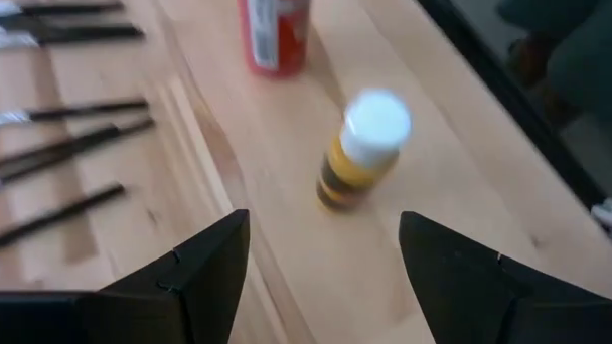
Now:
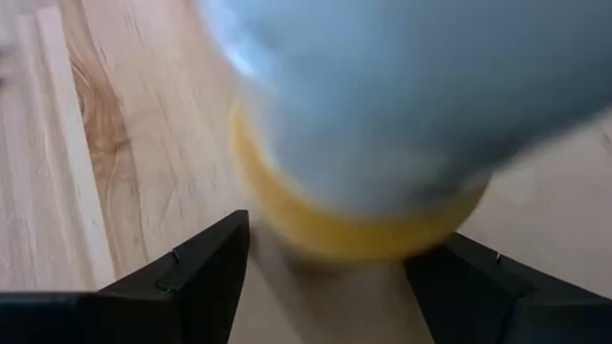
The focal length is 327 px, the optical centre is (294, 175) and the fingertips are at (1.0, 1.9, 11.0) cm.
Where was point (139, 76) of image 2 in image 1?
[234, 121]
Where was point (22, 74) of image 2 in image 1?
[167, 119]
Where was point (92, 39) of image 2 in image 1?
[202, 96]
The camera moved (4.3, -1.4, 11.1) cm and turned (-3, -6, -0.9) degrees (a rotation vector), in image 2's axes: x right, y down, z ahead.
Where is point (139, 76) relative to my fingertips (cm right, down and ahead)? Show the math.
Match in image 1: (234, 121)
Lens distortion: small
Without the rotation = (234, 121) rotated by (3, 6, 0.9) degrees = (269, 103)
Parallax in x = 269 − 139 = 130 px
Pixels from centre = 269 − 294 = -25 px
Depth = (focal length × move right − pixels from centre × move ahead) / parallax = (327 × 4.3 − (-25) × 11.1) / 130 = (1406.1 − (-277.5)) / 130 = 1683.6 / 130 = 13.0 cm
Right of the camera = (x − centre x) × depth / focal length = (139 − 294) × 13.0 / 327 = -6.2 cm
Down from the camera = (y − centre y) × depth / focal length = (76 − 175) × 13.0 / 327 = -3.9 cm
From the fingertips = (right, down, depth) − fingertips = (-6.2, -3.9, 13.0) − (1.0, 1.9, 11.0) = (-7.2, -5.8, 2.0) cm
Between the fingers? no
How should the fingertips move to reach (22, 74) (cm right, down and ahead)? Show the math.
Match in image 1: (167, 119)
Lens distortion: small
Without the rotation = (167, 119) rotated by (3, 6, 0.9) degrees = (205, 102)
Parallax in x = 205 − 22 = 183 px
Pixels from centre = 205 − 294 = -89 px
Depth = (focal length × move right − pixels from centre × move ahead) / parallax = (327 × 4.3 − (-89) × 11.1) / 183 = (1406.1 − (-987.9)) / 183 = 2394 / 183 = 13.1 cm
Right of the camera ≈ -11.1 cm
Down from the camera ≈ -4.1 cm
From the fingertips = (right, down, depth) − fingertips = (-11.1, -4.1, 13.1) − (1.0, 1.9, 11.0) = (-12.1, -6.0, 2.1) cm
Between the fingers? no
